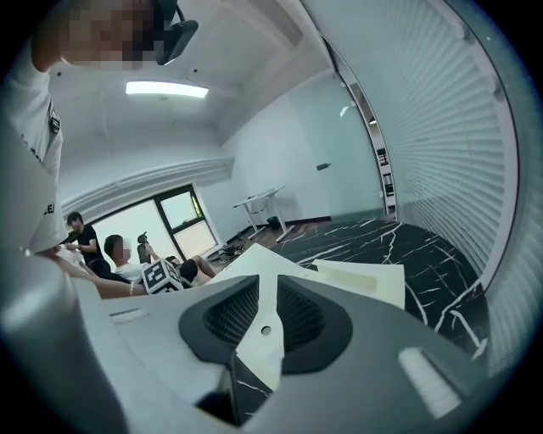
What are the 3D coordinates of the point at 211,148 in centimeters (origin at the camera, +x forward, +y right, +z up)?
(297.4, -148.3, 163.2)

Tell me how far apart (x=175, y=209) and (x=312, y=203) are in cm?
299.9

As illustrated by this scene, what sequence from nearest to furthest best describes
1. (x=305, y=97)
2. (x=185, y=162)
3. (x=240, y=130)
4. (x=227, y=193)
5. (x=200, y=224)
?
(x=305, y=97)
(x=185, y=162)
(x=240, y=130)
(x=200, y=224)
(x=227, y=193)

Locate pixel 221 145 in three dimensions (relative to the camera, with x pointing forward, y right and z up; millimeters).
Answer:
(3168, -1284, 1813)

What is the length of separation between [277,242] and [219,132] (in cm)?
321.3

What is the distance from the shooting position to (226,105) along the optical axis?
254.4cm

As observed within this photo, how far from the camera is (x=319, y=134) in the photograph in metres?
1.716

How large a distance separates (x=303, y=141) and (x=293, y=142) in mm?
177

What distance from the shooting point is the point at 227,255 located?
2.323m

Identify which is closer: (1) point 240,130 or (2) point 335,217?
(2) point 335,217

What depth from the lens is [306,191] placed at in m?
2.336

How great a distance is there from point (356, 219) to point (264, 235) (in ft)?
6.309

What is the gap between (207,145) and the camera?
2895mm

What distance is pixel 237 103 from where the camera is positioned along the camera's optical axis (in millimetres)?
2412

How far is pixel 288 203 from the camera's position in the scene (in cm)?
267.5

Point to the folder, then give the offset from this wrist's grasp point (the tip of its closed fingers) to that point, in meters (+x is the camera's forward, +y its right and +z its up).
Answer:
[355,280], offset (0.145, 0.218, -0.116)

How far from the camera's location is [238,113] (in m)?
2.502

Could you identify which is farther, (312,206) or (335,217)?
(312,206)
